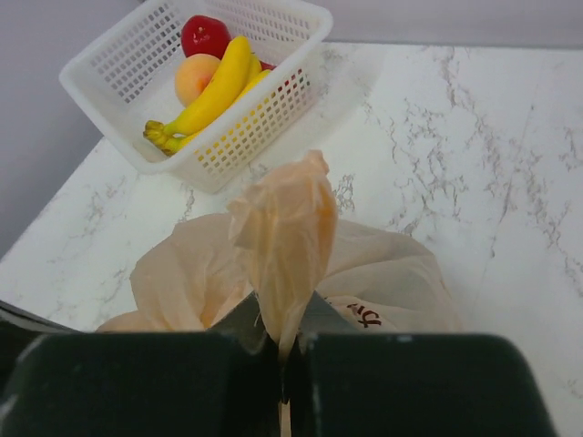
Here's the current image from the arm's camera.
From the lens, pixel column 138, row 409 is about 3.0 centimetres away.
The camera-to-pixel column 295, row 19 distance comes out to 41.7 centimetres.
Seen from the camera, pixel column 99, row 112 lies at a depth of 42.9 centimetres.
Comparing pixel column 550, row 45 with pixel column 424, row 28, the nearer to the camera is pixel column 550, row 45.
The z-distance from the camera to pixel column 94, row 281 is 43.1 centimetres.
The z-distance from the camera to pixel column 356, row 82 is 46.5 centimetres.
